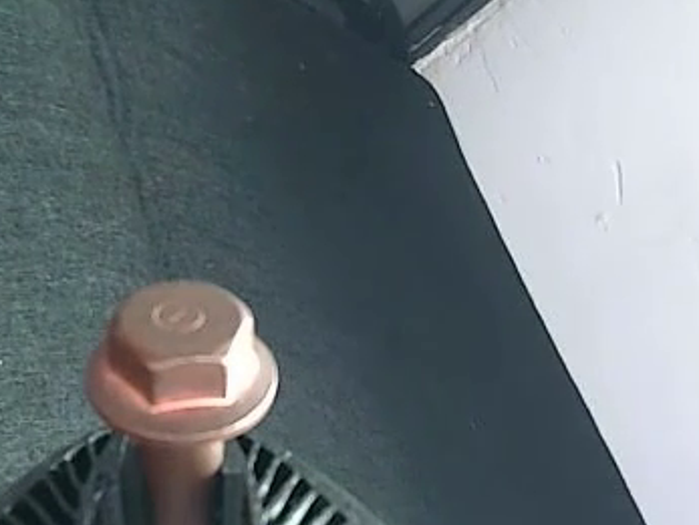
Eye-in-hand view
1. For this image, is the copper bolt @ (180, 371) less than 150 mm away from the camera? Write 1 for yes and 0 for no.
1
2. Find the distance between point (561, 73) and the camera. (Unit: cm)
about 75.9 cm
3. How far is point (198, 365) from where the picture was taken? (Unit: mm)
about 106 mm
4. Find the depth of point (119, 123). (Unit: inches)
about 17.4 in
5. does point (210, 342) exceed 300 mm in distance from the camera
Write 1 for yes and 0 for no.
0
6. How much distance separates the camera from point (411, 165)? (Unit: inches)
about 27.0 in
